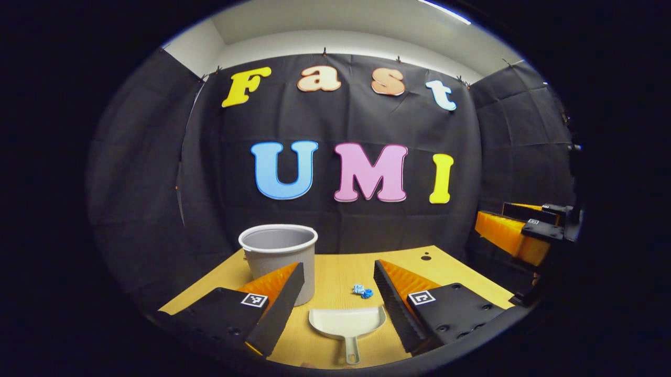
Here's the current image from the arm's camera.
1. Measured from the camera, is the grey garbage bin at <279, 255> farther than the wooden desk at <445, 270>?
no
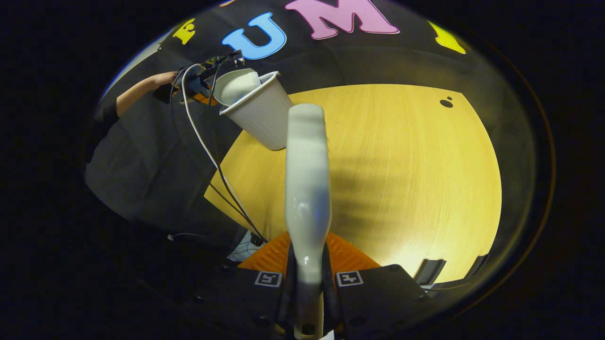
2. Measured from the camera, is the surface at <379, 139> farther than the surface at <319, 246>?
yes
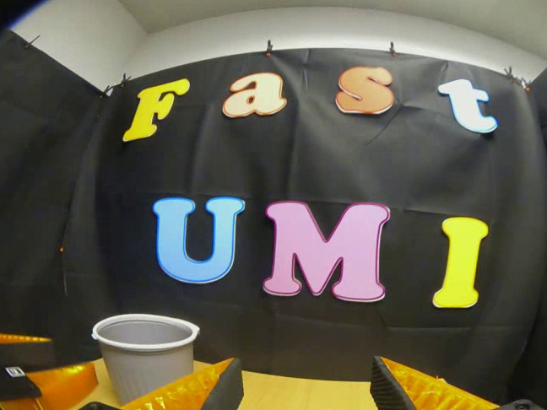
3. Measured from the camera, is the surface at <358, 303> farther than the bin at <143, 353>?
yes
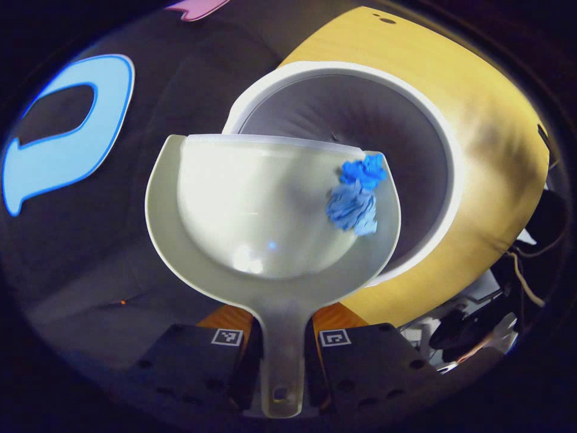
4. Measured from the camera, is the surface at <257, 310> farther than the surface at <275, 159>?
no
